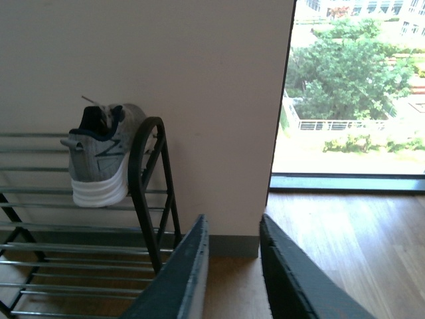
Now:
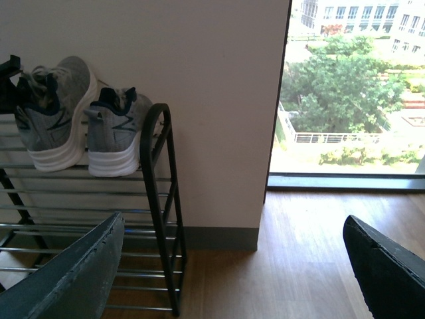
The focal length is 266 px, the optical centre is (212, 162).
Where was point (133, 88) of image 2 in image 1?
[120, 106]
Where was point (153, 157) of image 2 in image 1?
[143, 181]
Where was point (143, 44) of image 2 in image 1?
[132, 52]
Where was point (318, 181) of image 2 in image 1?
[322, 181]
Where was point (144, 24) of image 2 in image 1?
[132, 31]
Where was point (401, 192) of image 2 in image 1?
[408, 193]
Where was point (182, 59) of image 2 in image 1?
[175, 68]
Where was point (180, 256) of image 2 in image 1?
hidden
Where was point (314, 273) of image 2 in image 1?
hidden
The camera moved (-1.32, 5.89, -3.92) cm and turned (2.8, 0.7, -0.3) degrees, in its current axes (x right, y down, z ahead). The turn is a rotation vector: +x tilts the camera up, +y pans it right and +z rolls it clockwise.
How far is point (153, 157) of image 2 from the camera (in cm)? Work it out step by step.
In image 1: (143, 181)
Lens distortion: small
With the camera's turn undone = (143, 181) rotated by (-2.8, -0.7, 0.3) degrees = (139, 194)
Parallax in y = 194 − 157 = 37 px
Pixels from centre = 194 − 162 = 32 px
Depth = (focal length × move down − pixels from centre × move ahead) ÷ parallax = (266 × 5.89 − 32 × (-3.92)) ÷ 37 = (1566.74 − (-125.44)) ÷ 37 = 1692.18 ÷ 37 = 45.7 cm
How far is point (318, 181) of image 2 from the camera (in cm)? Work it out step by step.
In image 1: (322, 181)
Lens distortion: small
With the camera's turn undone = (322, 181) rotated by (-2.8, -0.7, 0.3) degrees = (319, 195)
Parallax in y = 195 − 181 = 14 px
Pixels from centre = 195 − 162 = 33 px
Depth = (focal length × move down − pixels from centre × move ahead) ÷ parallax = (266 × 5.89 − 33 × (-3.92)) ÷ 14 = (1566.74 − (-129.36)) ÷ 14 = 1696.1 ÷ 14 = 121.1 cm
